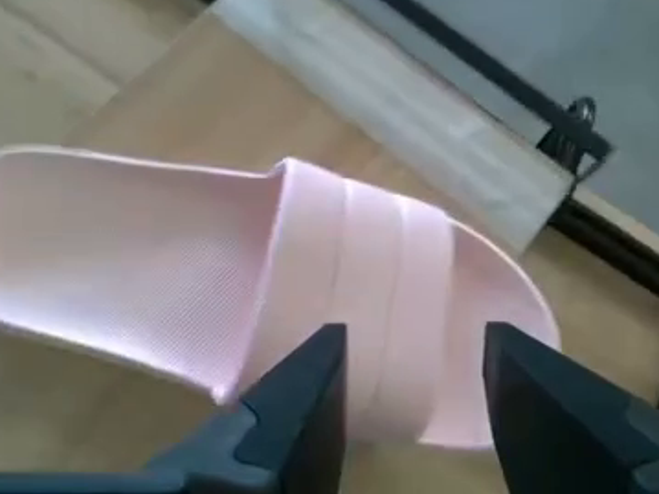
- From this vantage point, how far off is pixel x=54, y=417? (Unit: centimeters) Reply in plain English.
- The depth is 24.9 cm.
- Of pixel x=637, y=412 and pixel x=380, y=309, which is a longer way from the camera? Reply in plain English.
- Looks like pixel x=380, y=309.
- How much distance lies between pixel x=41, y=168 and pixel x=166, y=300, point to point? (Unit: centimeters) Reply in plain English.
- Around 7.5 cm.
- I'm trying to figure out if pixel x=294, y=460 or pixel x=166, y=300 is closer to the camera. Which? Reply in plain English.
- Pixel x=294, y=460.
- Estimate the camera's range to pixel x=145, y=269. (Unit: centimeters) Reply in plain English.
- Approximately 24.9 cm.
- Camera distance of pixel x=41, y=168? (Unit: centimeters) Reply in plain English.
- About 25.0 cm from the camera.
